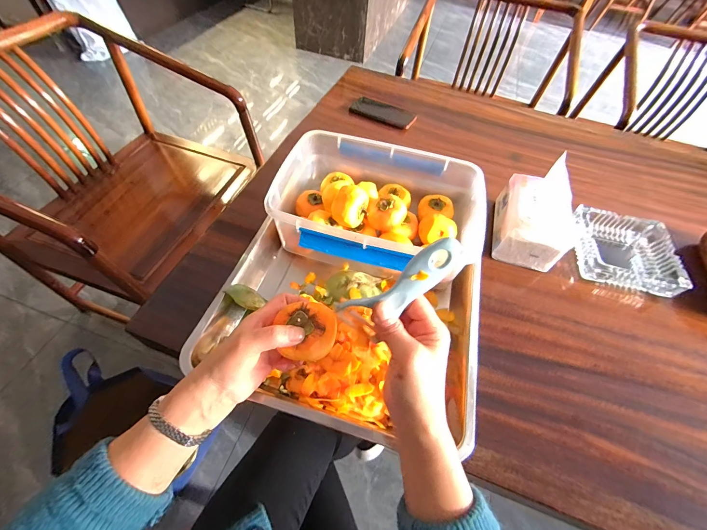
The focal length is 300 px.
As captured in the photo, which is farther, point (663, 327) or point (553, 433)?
point (663, 327)

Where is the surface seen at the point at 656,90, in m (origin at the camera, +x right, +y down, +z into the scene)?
(1.282, -0.737, 1.286)

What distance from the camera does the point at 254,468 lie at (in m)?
0.474

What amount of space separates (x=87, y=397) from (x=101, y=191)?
63.9 cm

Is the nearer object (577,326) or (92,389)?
(577,326)

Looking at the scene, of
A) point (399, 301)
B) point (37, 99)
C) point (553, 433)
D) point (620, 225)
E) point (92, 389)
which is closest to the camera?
point (399, 301)

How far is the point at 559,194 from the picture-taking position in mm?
490

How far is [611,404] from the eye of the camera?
408 mm

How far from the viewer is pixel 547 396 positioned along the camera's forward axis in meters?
0.411

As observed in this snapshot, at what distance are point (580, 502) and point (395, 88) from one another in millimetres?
935

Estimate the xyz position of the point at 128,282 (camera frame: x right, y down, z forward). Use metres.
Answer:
(-0.509, 0.040, 0.687)

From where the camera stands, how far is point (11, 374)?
42.48 inches

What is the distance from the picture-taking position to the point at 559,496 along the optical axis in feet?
1.144

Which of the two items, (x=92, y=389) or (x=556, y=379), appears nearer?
(x=556, y=379)

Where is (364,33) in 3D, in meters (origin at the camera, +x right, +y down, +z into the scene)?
(0.087, -1.773, 2.320)

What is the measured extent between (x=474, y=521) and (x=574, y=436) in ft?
0.789

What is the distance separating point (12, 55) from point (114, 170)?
1.098ft

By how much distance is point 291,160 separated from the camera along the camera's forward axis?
49.0cm

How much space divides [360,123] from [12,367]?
1.463m

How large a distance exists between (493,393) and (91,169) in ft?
4.191

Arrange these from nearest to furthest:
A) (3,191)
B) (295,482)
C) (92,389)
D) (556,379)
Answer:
(556,379) → (295,482) → (92,389) → (3,191)

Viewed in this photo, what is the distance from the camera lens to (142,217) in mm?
952

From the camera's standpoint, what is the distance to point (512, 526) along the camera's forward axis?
925 mm
